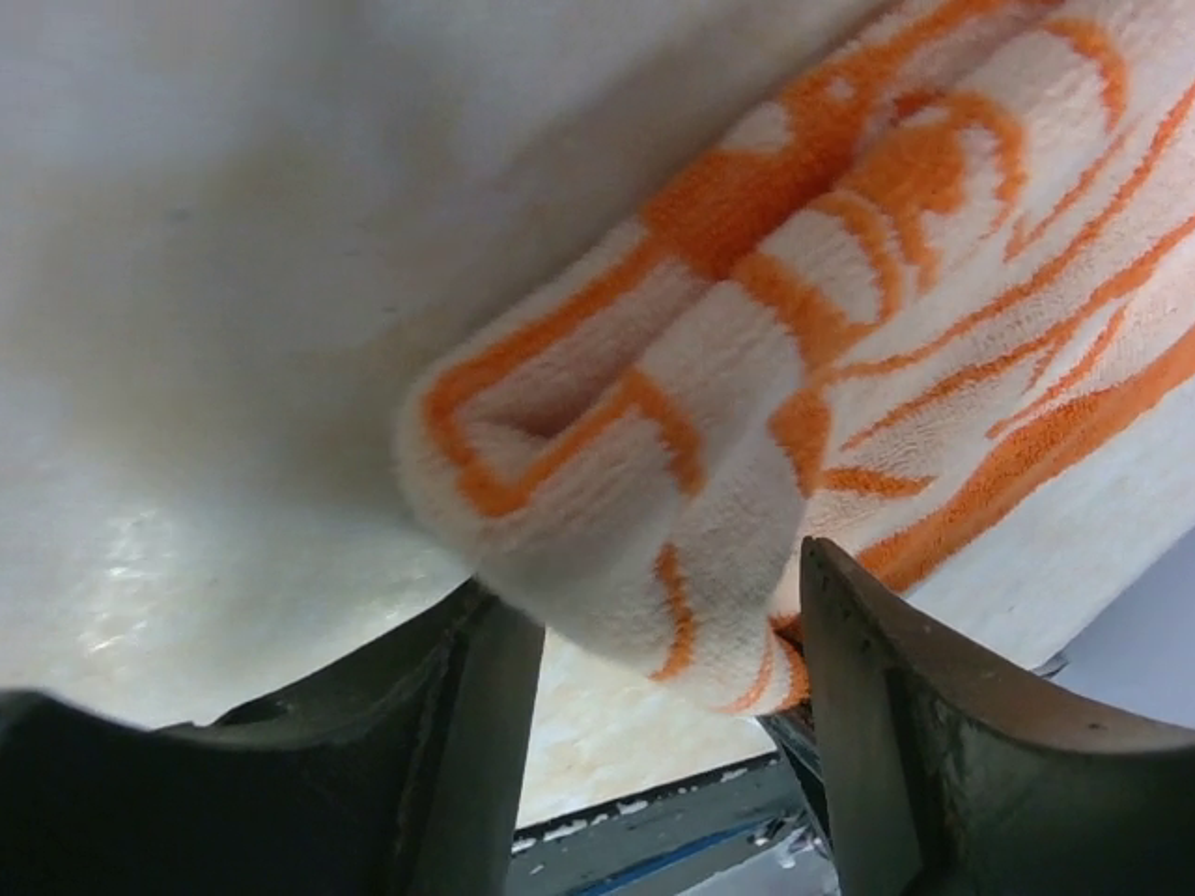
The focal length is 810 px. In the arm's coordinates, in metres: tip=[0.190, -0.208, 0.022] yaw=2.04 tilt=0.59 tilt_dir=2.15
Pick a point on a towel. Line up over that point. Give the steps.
Towel: pixel (977, 241)
Spot straight below the gripper: (623, 498)
Offset right in the image ≈ 0.051 m
Offset up in the image ≈ 0.054 m
Image right, in the arm's axes = (cos(yaw), sin(yaw)) = (cos(2.04), sin(2.04)) = (-0.452, 0.892)
Image up, in the arm's axes = (-sin(yaw), cos(yaw)) = (-0.892, -0.452)
Move = offset right × image right + offset up × image up = 0.051 × (-0.452, 0.892) + 0.054 × (-0.892, -0.452) = (-0.071, 0.021) m
New position = tip + move = (0.190, -0.208) + (-0.071, 0.021) = (0.119, -0.187) m
Length of the move = √((-0.071)² + 0.021²) = 0.074 m
Lined up before the move (within 0.02 m)? 0.074 ≥ 0.02, so no
